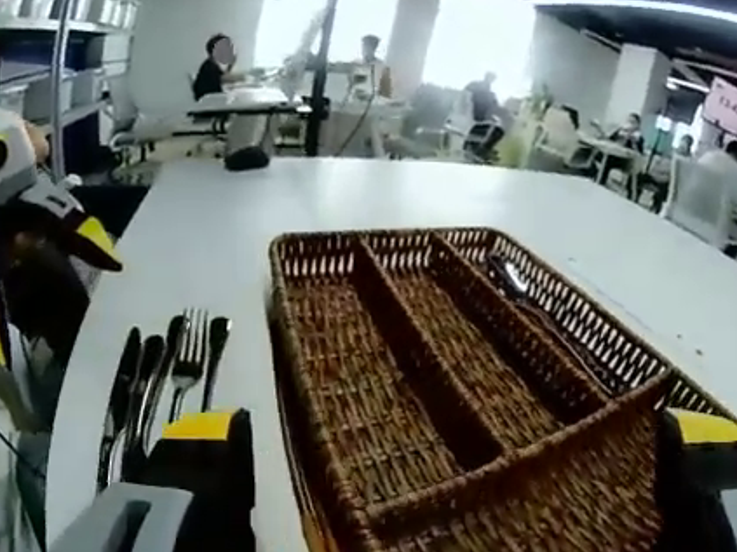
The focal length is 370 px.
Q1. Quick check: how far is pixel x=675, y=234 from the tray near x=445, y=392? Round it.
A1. 91 centimeters

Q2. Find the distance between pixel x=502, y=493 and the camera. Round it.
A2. 17 centimeters

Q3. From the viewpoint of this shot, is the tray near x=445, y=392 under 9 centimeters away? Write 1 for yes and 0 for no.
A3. 0

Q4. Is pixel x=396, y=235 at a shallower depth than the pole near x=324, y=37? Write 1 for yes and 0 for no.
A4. 1

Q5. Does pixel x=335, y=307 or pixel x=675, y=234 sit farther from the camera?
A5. pixel x=675, y=234

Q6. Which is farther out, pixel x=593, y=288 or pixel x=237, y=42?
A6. pixel x=237, y=42

